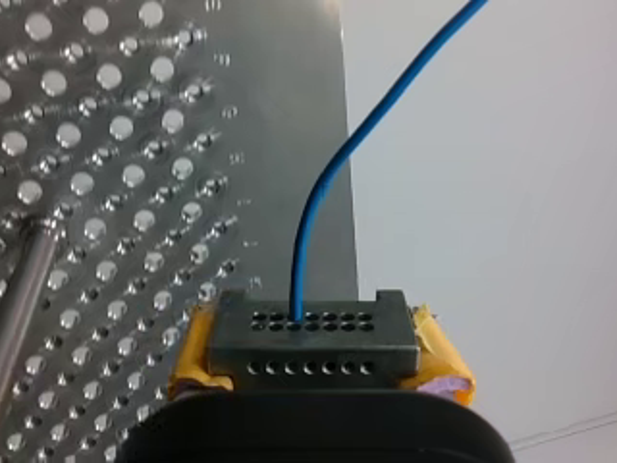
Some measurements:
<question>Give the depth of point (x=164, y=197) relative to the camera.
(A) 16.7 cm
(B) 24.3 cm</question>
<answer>(B)</answer>
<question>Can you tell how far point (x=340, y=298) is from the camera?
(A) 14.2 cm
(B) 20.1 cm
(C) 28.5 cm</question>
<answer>(C)</answer>
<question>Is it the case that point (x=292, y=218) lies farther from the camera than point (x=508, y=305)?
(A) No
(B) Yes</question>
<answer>(A)</answer>
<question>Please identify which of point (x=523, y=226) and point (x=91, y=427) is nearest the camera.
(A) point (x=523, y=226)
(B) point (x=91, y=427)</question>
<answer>(B)</answer>
